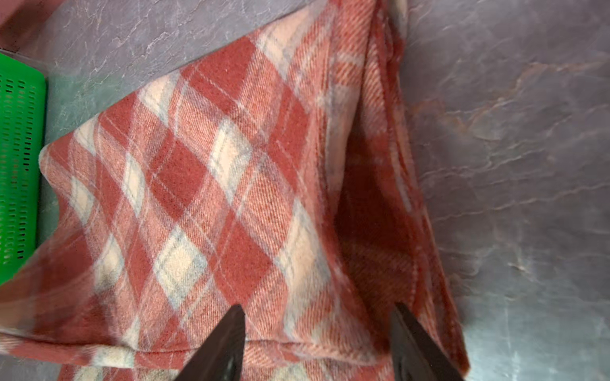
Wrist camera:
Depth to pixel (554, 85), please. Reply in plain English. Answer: The camera is separated from pixel (554, 85) by 0.109 m.
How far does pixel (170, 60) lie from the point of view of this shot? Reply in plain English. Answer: From where the picture was taken, pixel (170, 60) is about 0.256 m away.
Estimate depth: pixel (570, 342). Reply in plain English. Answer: The range from the camera to pixel (570, 342) is 0.109 m.
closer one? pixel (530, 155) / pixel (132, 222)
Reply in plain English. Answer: For pixel (530, 155) versus pixel (132, 222), closer to the camera is pixel (530, 155).
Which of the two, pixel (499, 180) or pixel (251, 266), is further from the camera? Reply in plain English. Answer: Of pixel (499, 180) and pixel (251, 266), the camera is farther from pixel (251, 266).
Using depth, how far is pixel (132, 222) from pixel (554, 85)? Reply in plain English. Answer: The segment joining pixel (132, 222) and pixel (554, 85) has a length of 0.305 m.
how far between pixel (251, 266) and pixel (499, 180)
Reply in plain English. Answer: The distance separating pixel (251, 266) and pixel (499, 180) is roughly 0.139 m.
